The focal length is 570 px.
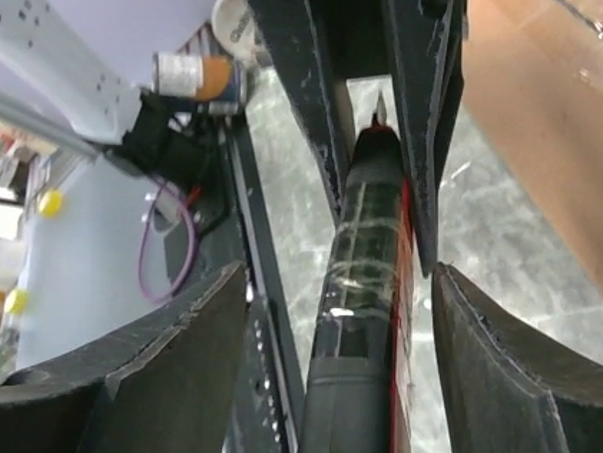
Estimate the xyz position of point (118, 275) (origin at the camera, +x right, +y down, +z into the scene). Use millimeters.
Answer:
(-244, 66, 785)

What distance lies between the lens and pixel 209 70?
2.287 ft

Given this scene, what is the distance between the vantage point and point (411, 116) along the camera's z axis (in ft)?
0.514

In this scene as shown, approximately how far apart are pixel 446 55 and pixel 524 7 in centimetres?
20.9

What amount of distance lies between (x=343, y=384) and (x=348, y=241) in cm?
4.0

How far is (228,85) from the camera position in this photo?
70.4 cm

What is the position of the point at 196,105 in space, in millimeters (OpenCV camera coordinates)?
(-129, -151, 712)

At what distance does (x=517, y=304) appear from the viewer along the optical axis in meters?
0.369

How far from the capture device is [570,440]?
5.9 centimetres

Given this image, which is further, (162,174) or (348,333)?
(162,174)

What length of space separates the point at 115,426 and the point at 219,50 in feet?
2.693

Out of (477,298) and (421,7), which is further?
(421,7)

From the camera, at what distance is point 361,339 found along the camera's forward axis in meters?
0.110

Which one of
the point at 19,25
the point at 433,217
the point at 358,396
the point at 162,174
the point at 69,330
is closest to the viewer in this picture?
the point at 358,396

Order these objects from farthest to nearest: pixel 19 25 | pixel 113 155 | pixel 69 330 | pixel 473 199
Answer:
pixel 69 330 > pixel 113 155 > pixel 19 25 > pixel 473 199

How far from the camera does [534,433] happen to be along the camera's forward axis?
0.066 metres

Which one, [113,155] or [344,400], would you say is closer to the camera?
[344,400]

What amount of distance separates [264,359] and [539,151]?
0.331m

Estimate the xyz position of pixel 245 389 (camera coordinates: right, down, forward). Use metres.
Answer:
(-0.050, 0.148, 0.526)

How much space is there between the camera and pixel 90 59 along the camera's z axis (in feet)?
1.738

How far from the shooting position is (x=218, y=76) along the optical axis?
699 mm

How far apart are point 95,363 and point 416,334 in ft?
1.169

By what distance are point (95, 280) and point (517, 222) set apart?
633mm
